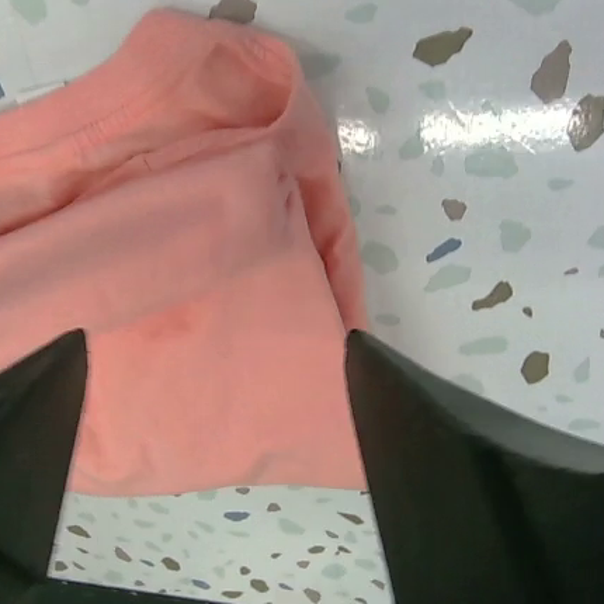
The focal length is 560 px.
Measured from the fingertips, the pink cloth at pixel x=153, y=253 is 2.9 inches away.
